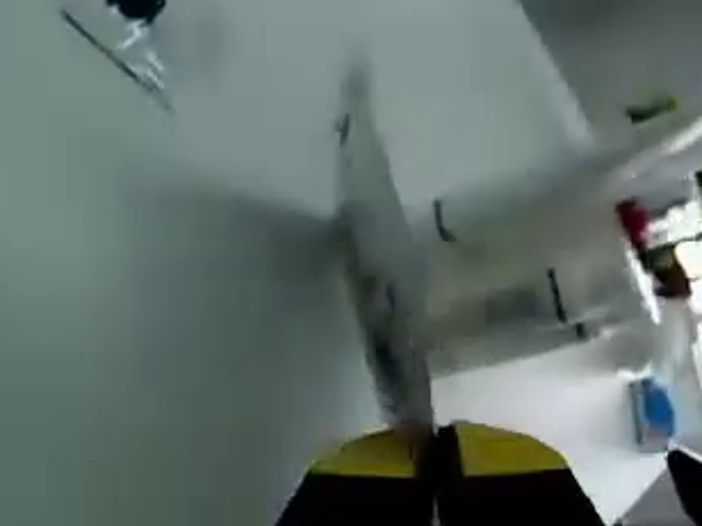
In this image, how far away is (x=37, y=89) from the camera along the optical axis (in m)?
0.127

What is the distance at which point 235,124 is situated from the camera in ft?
0.656

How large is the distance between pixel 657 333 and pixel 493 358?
1.889 feet

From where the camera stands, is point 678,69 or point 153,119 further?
point 678,69

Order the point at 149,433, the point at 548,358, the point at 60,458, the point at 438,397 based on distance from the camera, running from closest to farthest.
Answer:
the point at 60,458, the point at 149,433, the point at 438,397, the point at 548,358

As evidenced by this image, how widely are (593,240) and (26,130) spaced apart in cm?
26.4

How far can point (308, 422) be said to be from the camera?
18.7 cm

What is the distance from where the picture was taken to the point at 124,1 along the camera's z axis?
0.526 feet

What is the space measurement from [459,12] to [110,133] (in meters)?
0.533

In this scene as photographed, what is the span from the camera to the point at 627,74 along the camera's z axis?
90.62 inches

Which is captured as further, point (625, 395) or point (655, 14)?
point (655, 14)

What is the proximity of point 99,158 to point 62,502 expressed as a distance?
0.352ft

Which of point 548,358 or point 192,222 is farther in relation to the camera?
point 548,358

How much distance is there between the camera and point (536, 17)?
272.1 centimetres

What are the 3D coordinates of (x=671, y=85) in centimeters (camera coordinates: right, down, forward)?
(177.2, -97.9, 213.0)

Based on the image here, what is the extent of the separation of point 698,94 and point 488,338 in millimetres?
2712

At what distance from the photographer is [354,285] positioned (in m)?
0.234

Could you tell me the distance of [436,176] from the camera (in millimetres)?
345

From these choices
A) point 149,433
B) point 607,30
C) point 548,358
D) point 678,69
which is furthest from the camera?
point 607,30

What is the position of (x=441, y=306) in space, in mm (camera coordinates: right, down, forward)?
(49, 24, 259)

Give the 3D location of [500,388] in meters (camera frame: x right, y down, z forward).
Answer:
(0.106, 0.093, 0.333)

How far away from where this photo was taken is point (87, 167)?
140 mm

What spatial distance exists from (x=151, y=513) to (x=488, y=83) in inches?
22.23
